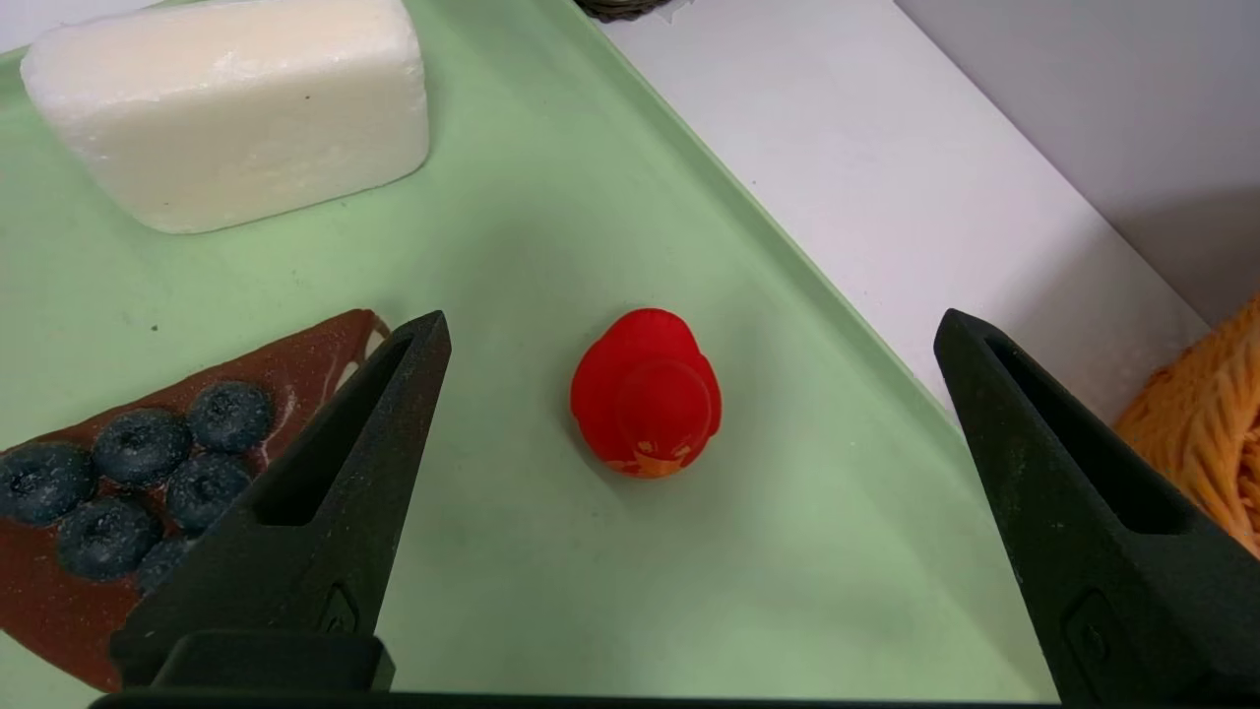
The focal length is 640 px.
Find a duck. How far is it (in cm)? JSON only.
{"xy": [645, 394], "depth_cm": 17.1}
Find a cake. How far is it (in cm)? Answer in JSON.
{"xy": [119, 463], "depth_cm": 12.4}
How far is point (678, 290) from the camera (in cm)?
22.8
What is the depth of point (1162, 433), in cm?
20.3
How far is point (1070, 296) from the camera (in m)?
0.283
